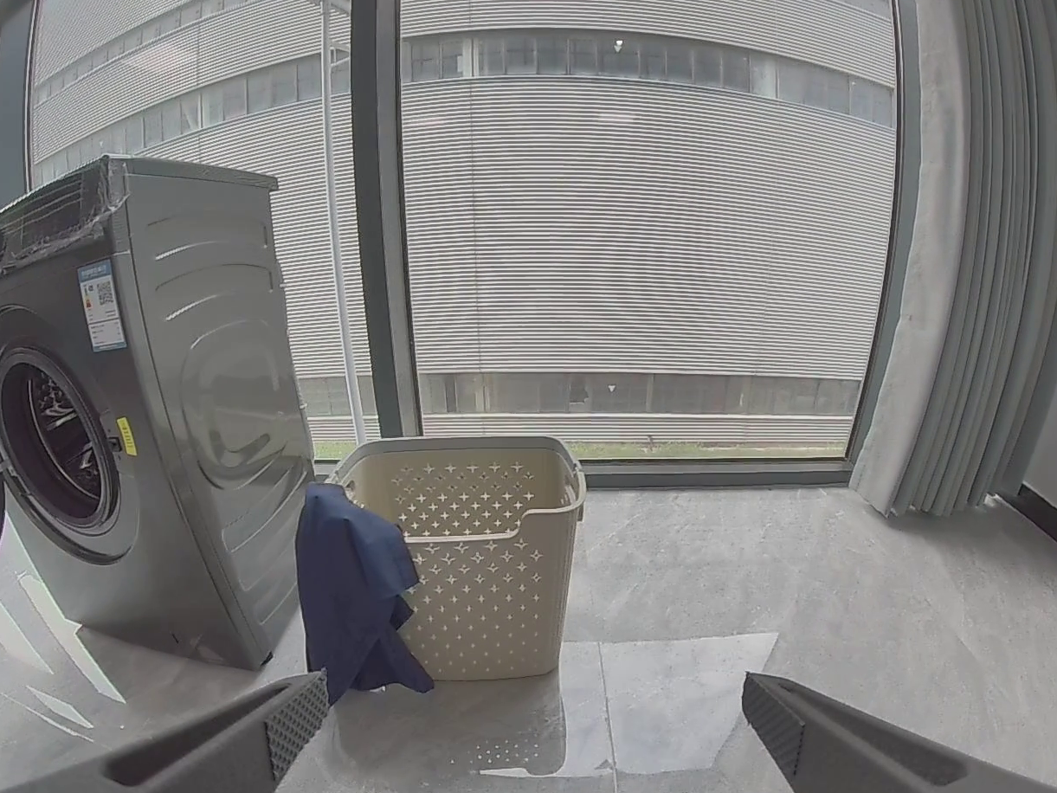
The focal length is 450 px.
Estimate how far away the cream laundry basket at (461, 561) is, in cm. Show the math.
True size: about 41.8 cm
Edge pixels: (458, 437), (464, 679)
Size in the image = sqrt((464 - 458)^2 + (679 - 437)^2) = 242 px
Depth = focal length * true size / size in the image = 450 * 41.8 / 242 = 77.7 cm
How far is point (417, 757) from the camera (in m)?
0.587
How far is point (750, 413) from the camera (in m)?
1.320
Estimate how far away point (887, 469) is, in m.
1.068
